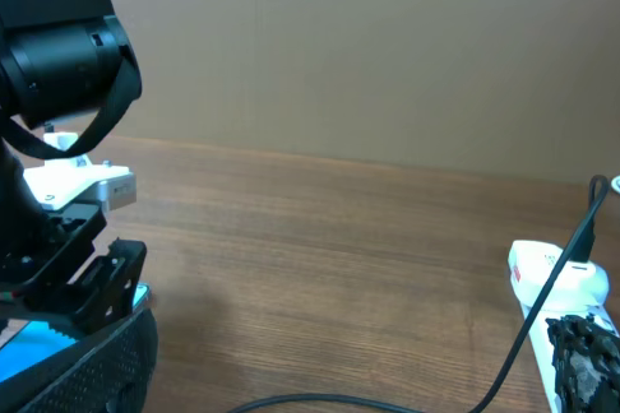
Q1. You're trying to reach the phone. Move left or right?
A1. left

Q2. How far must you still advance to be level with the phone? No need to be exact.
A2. 15 centimeters

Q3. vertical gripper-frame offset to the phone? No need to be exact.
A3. down 16 centimeters

